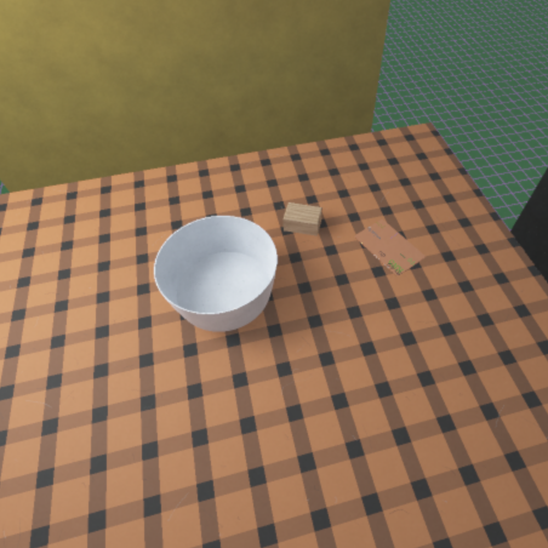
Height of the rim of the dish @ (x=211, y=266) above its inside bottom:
5.9 cm
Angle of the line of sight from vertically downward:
35 deg
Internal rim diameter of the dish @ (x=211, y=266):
13.9 cm
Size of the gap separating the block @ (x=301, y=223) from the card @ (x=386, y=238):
5.1 cm
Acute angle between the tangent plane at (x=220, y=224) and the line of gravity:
8 deg
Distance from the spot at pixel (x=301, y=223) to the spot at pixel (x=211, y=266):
13.3 cm
